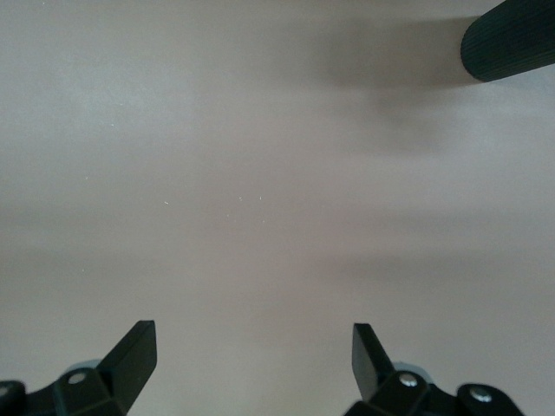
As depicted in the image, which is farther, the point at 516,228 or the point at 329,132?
the point at 516,228

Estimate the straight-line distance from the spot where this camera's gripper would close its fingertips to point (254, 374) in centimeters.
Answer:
51.1

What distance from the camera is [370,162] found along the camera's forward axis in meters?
0.53

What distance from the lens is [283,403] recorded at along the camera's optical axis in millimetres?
625

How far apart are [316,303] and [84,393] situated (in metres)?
0.51

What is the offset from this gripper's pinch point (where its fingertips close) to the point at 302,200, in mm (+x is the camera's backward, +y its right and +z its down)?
(-382, 47, -74)

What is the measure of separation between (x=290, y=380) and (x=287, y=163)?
0.40 metres

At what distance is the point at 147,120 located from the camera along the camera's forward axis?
517 millimetres

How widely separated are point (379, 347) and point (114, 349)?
0.325 ft

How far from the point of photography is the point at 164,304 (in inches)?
22.86

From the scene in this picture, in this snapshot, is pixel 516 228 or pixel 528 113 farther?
pixel 516 228

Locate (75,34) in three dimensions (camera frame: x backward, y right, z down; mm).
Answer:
(-491, -303, -259)

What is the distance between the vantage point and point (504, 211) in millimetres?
553

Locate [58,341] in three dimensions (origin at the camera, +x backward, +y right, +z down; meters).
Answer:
(-0.593, -0.395, 0.237)

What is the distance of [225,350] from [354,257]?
0.28 metres

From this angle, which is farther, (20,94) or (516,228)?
(516,228)

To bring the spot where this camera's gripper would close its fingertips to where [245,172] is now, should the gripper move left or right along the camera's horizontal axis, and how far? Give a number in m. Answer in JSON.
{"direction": "left", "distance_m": 0.043}

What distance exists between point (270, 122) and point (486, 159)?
1.152ft

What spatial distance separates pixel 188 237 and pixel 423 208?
0.39 metres

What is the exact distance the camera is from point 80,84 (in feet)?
1.66

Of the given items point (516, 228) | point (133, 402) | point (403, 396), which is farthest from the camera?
point (516, 228)

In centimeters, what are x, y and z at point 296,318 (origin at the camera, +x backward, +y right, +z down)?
(-58.8, 2.9, 19.2)

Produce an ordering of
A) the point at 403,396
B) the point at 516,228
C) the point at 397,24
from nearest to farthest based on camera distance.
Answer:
the point at 403,396 < the point at 397,24 < the point at 516,228

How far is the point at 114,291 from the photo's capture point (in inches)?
22.63

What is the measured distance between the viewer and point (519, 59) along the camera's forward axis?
398 mm

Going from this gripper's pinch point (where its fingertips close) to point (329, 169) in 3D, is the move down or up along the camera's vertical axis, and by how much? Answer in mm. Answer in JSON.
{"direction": "up", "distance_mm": 123}

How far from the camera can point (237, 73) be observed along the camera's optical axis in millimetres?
505
